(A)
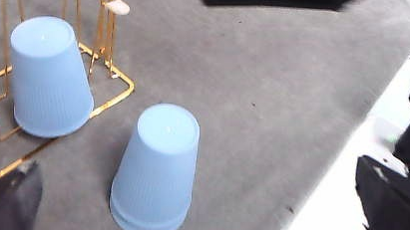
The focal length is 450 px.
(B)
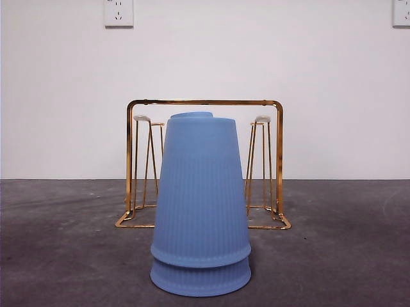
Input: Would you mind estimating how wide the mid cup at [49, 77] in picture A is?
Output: 7.1 cm.
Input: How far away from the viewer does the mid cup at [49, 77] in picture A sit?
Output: 42.9 cm.
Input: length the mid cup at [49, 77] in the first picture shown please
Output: 13.0 cm.
